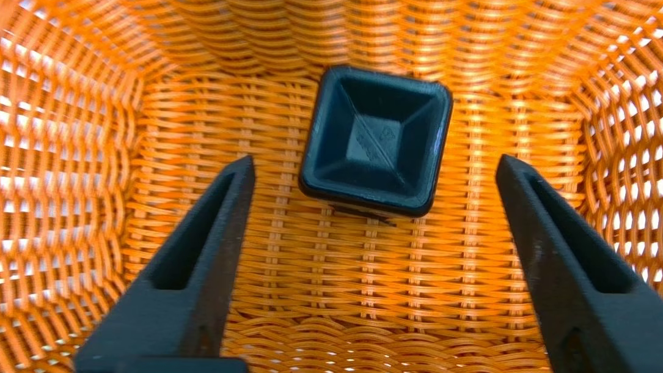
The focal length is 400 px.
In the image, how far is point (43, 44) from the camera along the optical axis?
6.66 inches

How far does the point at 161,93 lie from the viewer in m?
0.21

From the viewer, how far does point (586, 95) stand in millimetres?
193

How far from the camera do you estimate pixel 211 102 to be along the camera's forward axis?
0.705ft

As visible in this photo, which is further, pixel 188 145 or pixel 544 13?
pixel 188 145

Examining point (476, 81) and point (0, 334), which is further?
point (476, 81)

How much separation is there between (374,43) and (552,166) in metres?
0.11

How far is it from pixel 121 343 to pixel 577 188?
0.21 metres

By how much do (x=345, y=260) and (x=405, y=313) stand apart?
4.0 centimetres

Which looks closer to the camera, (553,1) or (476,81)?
(553,1)

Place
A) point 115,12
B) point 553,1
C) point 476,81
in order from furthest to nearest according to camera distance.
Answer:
point 476,81 > point 115,12 > point 553,1

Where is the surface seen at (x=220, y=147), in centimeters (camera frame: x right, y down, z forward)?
(-5.8, -2.0, 21.0)

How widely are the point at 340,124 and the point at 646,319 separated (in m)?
0.14

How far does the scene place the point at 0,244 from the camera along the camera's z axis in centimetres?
15.7

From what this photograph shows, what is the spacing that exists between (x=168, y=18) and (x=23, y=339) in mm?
148

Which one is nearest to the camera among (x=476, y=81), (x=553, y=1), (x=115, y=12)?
(x=553, y=1)

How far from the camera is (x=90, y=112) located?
0.629ft

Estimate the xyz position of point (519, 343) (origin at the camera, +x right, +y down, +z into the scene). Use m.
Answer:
(0.090, 0.076, 0.188)

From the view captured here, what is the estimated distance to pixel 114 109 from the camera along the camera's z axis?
0.665 ft

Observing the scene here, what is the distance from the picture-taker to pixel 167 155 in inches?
8.33

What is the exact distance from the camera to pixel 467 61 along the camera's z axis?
0.19 metres

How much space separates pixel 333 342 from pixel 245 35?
0.493ft

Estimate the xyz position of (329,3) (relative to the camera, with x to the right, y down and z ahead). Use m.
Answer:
(-0.001, -0.077, 0.166)
